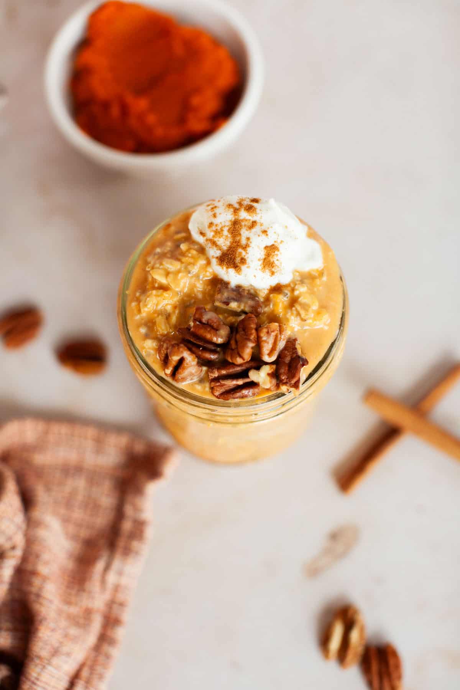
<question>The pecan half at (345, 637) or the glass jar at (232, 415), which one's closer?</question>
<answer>The glass jar</answer>
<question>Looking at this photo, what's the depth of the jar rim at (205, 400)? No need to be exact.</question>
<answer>334 millimetres</answer>
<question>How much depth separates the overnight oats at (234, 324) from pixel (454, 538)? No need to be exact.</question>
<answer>98 millimetres</answer>
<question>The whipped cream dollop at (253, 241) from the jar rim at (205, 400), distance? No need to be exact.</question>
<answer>60 millimetres</answer>
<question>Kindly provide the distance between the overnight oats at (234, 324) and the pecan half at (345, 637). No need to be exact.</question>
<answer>172 millimetres</answer>
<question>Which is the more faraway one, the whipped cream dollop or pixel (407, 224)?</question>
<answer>Pixel (407, 224)</answer>
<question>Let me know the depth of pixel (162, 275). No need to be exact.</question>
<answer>338 millimetres</answer>
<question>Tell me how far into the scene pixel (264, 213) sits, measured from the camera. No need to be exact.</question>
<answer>338 millimetres</answer>
